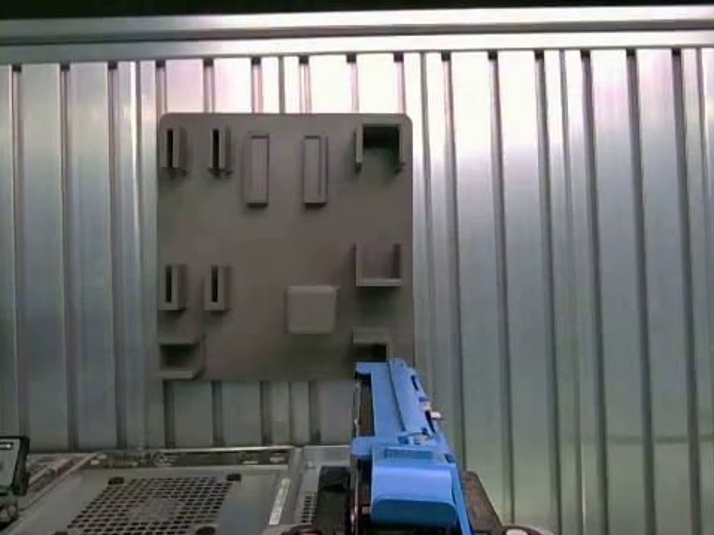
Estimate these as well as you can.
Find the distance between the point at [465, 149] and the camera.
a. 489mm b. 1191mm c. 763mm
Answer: a
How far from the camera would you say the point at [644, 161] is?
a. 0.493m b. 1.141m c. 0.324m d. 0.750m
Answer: a
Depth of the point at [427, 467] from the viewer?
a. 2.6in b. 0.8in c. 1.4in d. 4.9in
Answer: d
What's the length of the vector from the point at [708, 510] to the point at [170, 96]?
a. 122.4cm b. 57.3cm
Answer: b
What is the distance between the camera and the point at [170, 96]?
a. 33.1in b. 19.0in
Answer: b
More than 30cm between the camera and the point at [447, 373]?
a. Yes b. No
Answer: a
